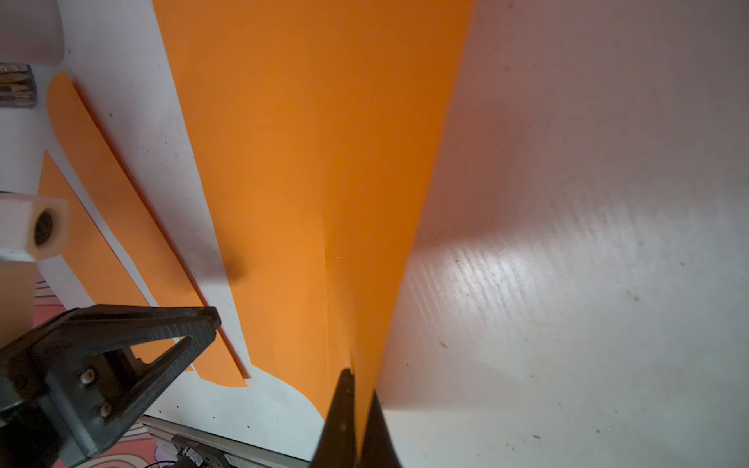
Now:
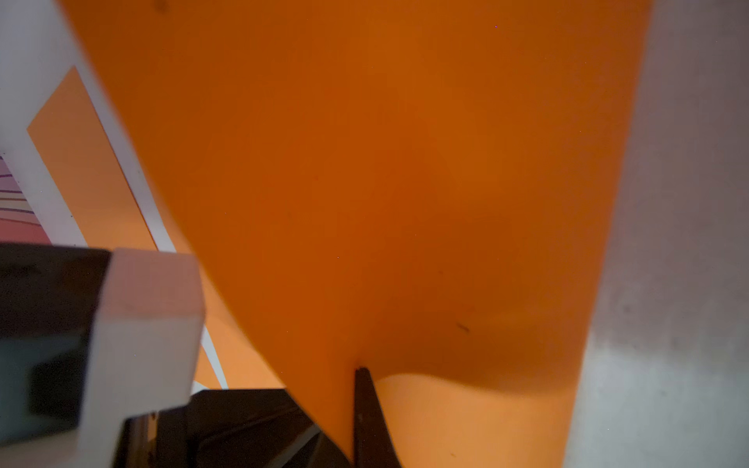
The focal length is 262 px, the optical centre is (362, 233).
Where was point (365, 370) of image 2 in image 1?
on the gripper
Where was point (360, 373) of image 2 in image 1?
on the gripper
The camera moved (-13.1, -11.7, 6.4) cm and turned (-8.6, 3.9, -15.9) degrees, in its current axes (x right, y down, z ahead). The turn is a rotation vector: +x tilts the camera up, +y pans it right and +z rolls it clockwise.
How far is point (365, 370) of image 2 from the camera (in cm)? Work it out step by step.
Same point in image 1: it moves with the camera, so can't triangulate
Depth by eye ≈ 9.0 cm
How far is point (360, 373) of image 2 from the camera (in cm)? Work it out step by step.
Same point in image 1: it moves with the camera, so can't triangulate
Depth by eye ≈ 8.9 cm
